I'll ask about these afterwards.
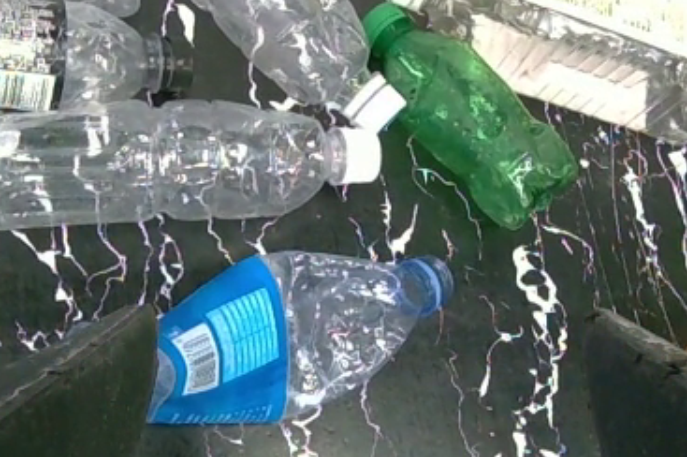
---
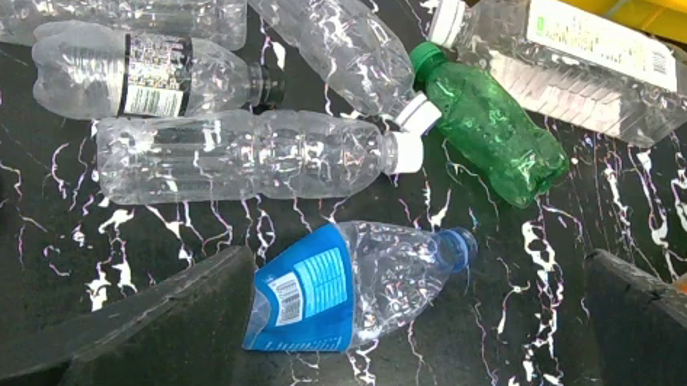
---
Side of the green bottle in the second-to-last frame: right.
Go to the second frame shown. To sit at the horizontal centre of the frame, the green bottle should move left.
